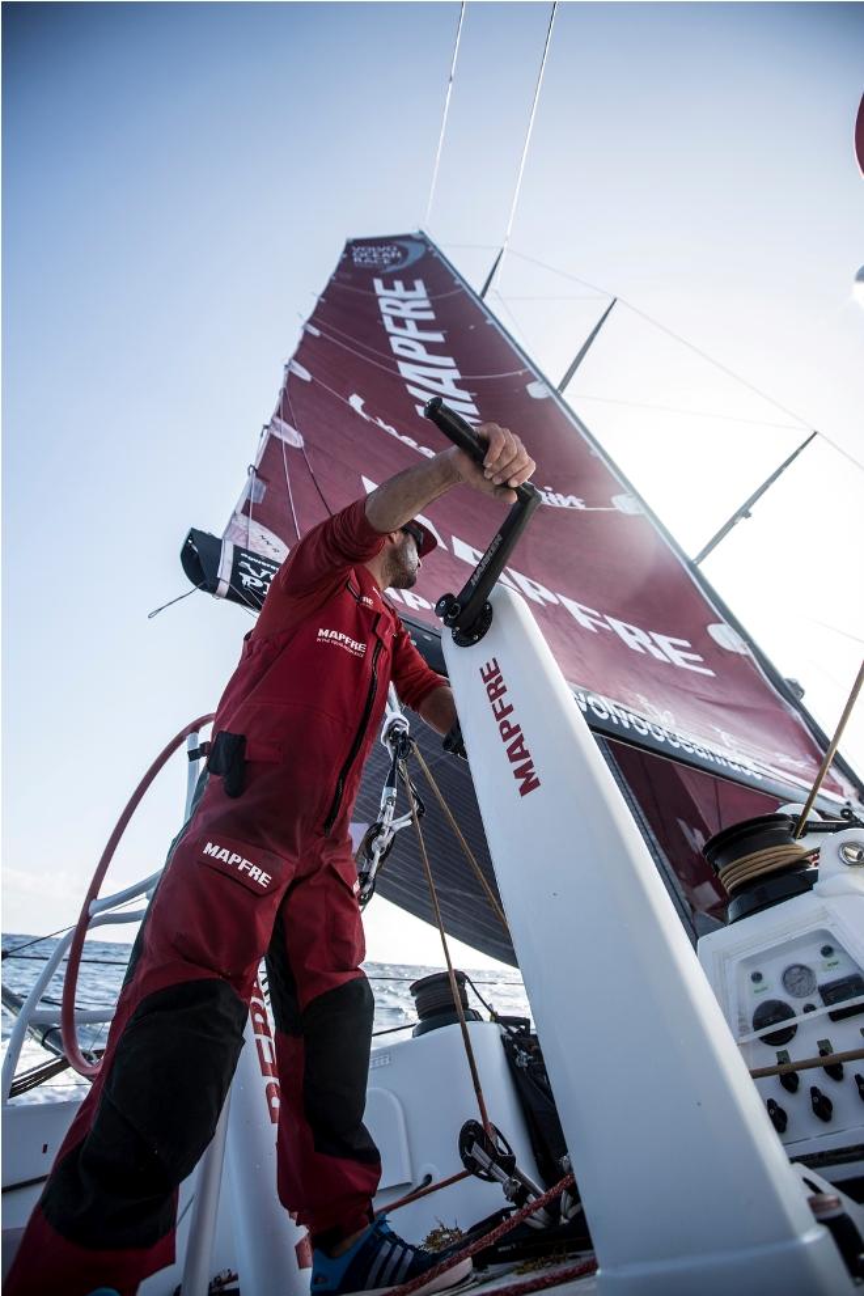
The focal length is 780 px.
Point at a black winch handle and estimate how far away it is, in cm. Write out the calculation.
Pixel: (498, 549)
Edges: (469, 423), (479, 640)
Span in the image = √((479 − 469)² + (640 − 423)²) = 217 px
True span ≈ 37.1 cm
Distance = focal length × true span ÷ span in the image = 780 × 37.1 ÷ 217 = 133.4 cm
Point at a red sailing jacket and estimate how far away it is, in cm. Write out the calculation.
Pixel: (321, 673)
Edges: (300, 814), (350, 505)
Span in the image = √((350 − 300)² + (814 − 505)²) = 313 px
True span ≈ 64.5 cm
Distance = focal length × true span ÷ span in the image = 780 × 64.5 ÷ 313 = 160.7 cm
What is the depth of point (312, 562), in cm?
162.0
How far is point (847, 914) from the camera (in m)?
1.315
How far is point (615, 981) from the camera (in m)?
0.915
